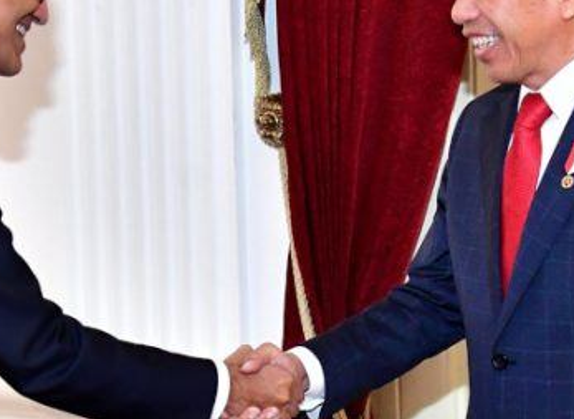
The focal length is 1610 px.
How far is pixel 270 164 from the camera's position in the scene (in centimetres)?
384

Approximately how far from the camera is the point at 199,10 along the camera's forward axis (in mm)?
3850

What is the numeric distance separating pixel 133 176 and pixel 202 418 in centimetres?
117

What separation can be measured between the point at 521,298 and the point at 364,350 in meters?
0.61

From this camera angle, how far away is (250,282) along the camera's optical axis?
3.89 meters

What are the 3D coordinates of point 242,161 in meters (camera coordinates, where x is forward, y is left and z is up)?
(3.87, 0.11, 0.12)

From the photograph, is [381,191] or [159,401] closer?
[159,401]

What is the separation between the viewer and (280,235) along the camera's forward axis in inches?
151

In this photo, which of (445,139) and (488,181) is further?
(445,139)

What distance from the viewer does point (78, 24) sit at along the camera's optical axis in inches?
159

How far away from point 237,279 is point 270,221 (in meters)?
0.16

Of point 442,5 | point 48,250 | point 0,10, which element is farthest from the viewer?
point 48,250

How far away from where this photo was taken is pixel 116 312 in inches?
159

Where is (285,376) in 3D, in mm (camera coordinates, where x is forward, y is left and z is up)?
(3156, 3, -328)

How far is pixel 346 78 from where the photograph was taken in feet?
11.8

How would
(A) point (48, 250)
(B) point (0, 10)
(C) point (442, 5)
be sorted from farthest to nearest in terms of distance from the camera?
(A) point (48, 250) → (C) point (442, 5) → (B) point (0, 10)

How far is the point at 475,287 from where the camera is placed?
275 centimetres

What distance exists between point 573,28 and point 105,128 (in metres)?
1.60

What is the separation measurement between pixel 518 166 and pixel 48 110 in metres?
1.71

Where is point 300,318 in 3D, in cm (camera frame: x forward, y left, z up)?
(370, -3, -25)

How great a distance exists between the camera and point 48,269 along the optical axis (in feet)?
13.6

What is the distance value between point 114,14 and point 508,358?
1695 mm
